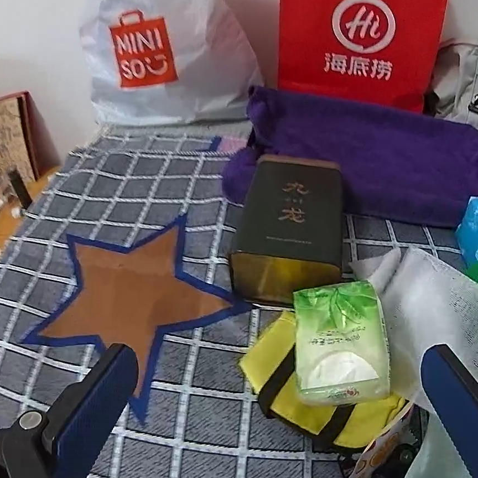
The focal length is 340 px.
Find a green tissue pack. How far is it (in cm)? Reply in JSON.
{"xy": [338, 341], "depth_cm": 19.6}
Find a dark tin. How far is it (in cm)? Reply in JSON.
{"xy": [289, 225], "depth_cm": 24.3}
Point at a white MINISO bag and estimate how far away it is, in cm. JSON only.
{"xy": [159, 26], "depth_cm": 30.6}
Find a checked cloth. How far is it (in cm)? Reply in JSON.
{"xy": [175, 463], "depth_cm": 18.3}
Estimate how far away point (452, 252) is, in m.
0.32
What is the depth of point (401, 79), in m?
0.42
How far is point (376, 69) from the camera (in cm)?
41.8
